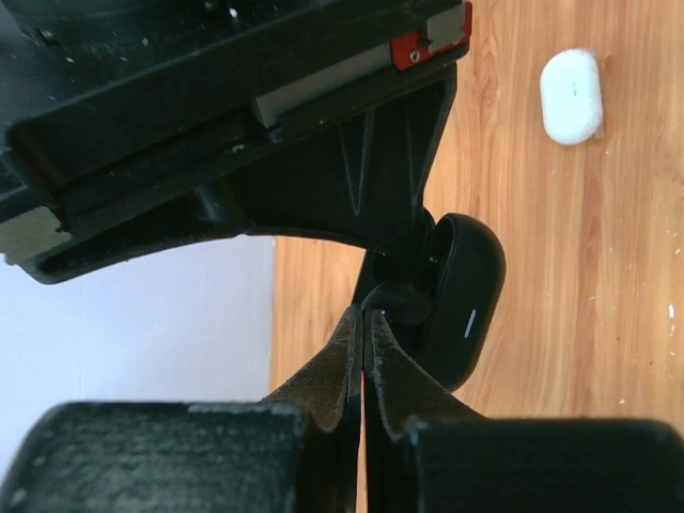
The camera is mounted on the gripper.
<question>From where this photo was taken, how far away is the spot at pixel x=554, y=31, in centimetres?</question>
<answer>34.8 cm</answer>
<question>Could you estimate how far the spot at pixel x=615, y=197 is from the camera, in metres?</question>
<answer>0.311 m</answer>
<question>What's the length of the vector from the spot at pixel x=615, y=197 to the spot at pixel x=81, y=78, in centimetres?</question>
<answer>33.3 cm</answer>
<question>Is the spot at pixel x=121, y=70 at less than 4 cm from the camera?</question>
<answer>No</answer>
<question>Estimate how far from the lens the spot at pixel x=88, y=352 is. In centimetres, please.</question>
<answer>53.1 cm</answer>
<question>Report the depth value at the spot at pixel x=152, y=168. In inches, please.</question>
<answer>3.4 in</answer>
